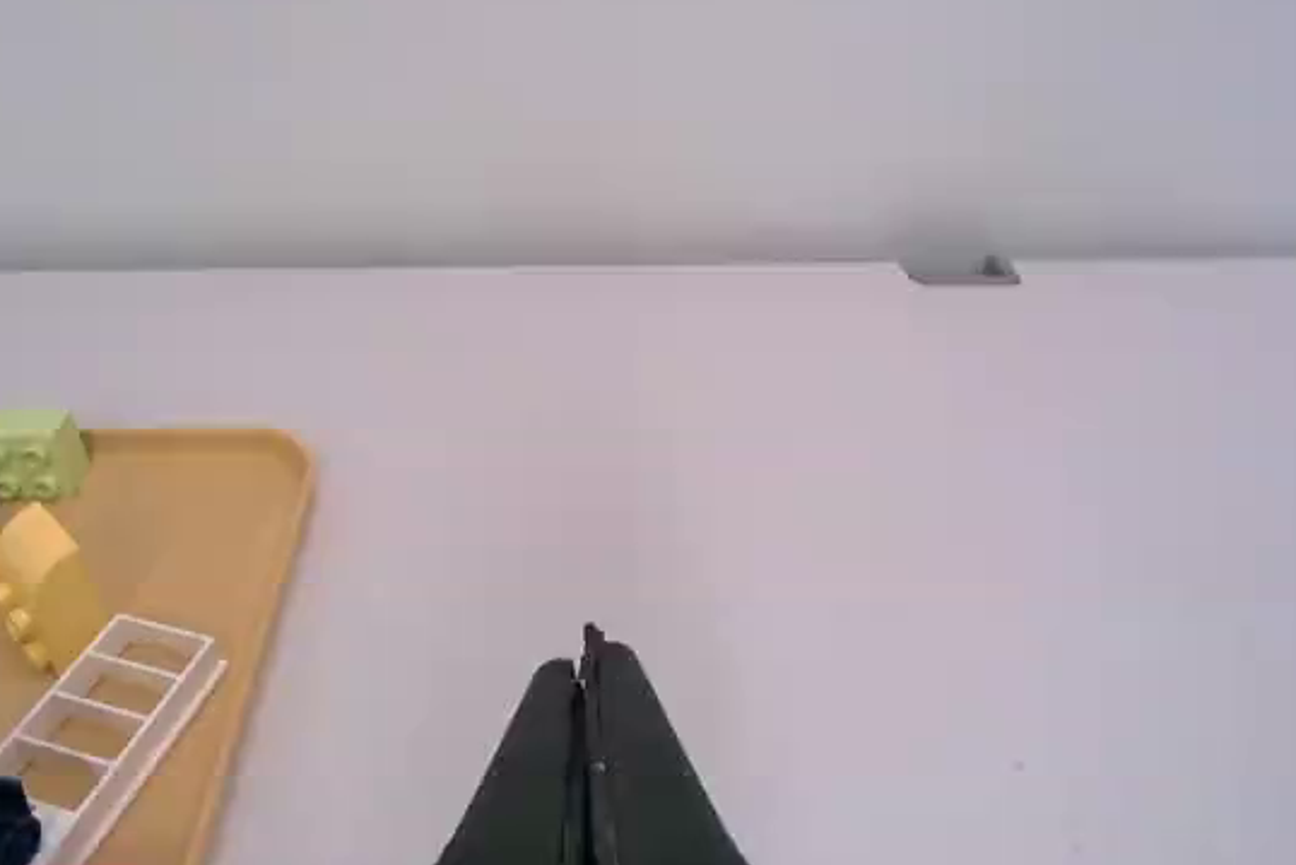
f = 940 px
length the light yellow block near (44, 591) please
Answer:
2.0 in
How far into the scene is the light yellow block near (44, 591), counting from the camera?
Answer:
11.6 in
